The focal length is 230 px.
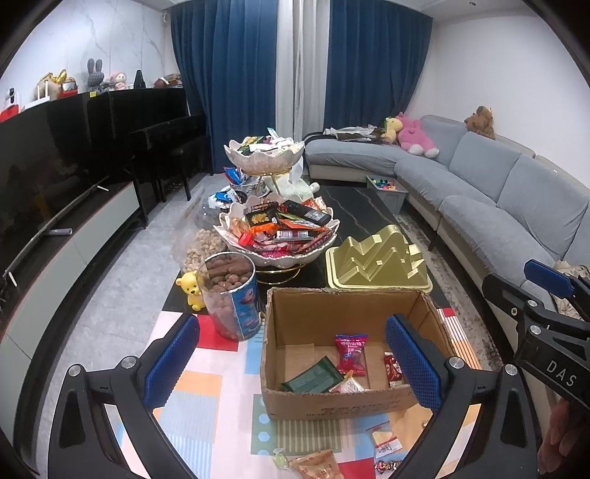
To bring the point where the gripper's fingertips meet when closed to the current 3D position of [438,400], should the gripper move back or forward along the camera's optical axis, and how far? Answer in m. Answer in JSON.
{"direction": "back", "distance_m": 0.078}

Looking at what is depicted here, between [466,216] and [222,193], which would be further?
[466,216]

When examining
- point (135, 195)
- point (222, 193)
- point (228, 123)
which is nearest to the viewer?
point (222, 193)

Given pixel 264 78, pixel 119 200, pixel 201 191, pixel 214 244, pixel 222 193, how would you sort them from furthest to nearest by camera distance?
pixel 264 78, pixel 119 200, pixel 222 193, pixel 201 191, pixel 214 244

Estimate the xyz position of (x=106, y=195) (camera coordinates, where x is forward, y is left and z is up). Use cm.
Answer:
(107.8, 122.0, 36.0)

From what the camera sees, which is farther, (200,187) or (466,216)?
(200,187)

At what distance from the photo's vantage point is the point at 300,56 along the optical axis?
1.721 meters

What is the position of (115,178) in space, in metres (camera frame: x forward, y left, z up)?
(1.260, 1.334, 0.540)

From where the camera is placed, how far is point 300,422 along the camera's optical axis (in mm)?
273

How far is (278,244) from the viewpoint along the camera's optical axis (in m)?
0.464

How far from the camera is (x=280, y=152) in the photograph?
44.8cm

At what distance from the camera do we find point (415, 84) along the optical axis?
1.847 meters

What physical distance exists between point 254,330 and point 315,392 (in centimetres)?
16.3

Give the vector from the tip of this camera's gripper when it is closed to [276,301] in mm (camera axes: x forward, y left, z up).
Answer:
(180, 23, -36)

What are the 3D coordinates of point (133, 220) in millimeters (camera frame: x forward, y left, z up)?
(1320, 1134, 217)

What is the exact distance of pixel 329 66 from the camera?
182.2cm

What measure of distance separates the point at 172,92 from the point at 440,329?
2.686 meters

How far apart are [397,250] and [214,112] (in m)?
2.458

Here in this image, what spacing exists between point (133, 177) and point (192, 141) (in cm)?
78.1

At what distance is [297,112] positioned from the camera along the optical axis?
2.110 m

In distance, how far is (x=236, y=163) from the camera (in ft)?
1.545

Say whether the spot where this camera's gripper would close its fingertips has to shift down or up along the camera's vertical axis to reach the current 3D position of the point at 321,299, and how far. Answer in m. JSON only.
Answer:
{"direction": "down", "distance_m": 0.033}

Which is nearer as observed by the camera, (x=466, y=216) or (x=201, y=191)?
(x=201, y=191)

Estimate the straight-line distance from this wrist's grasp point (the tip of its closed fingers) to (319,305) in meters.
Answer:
0.192

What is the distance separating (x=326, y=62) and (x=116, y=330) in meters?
2.868

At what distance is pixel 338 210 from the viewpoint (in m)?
0.806

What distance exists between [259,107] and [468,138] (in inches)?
82.06
